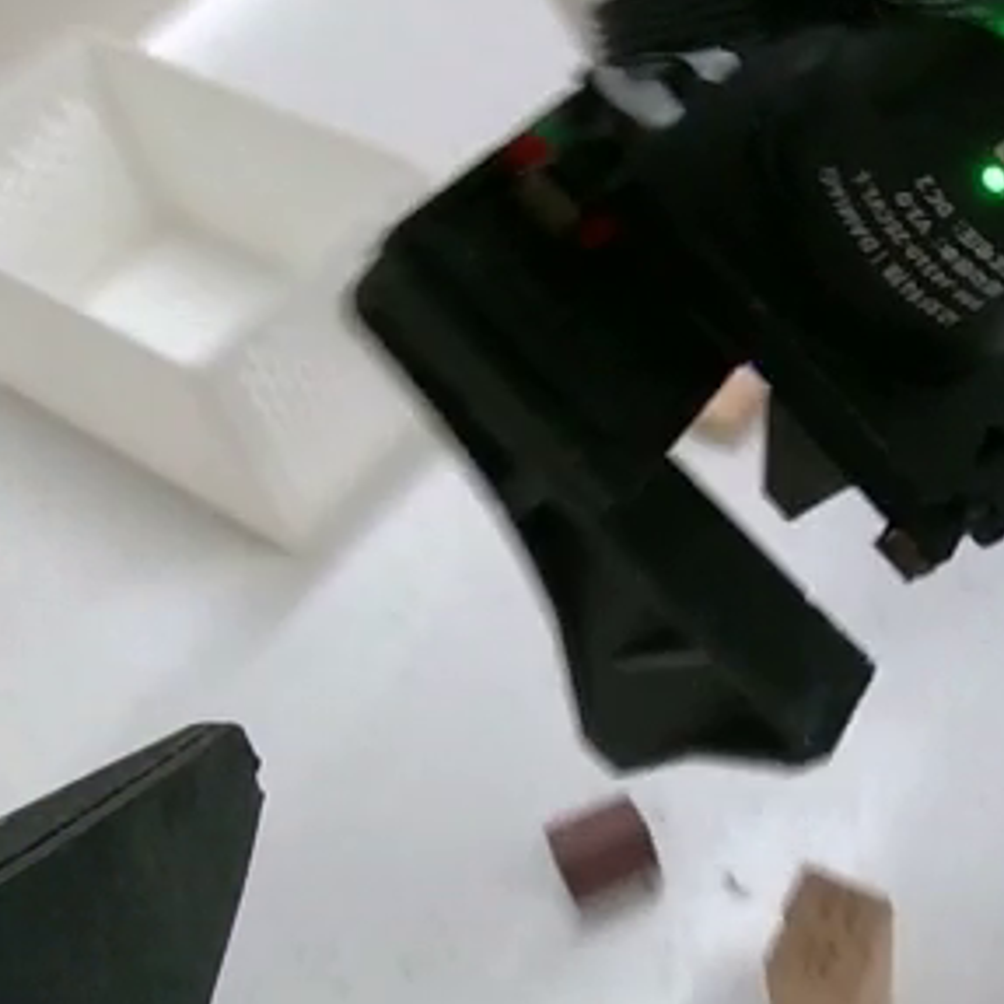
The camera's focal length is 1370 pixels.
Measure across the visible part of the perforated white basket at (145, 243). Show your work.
Real size ≈ 14.7 cm
Edge pixels: (73, 420), (258, 103)
Size in pixels = √((258 - 73)² + (420 - 103)²) = 367 px
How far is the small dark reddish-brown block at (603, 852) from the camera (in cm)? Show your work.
Real size ≈ 3.1 cm
Edge pixels: (557, 868), (653, 836)
Size in pixels = √((653 - 557)² + (868 - 836)²) = 101 px
Depth = focal length × real size / size in pixels = 1370 × 3.1 / 101 = 42.0 cm
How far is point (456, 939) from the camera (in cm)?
42.7
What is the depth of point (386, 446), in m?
0.541
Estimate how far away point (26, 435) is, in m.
0.575
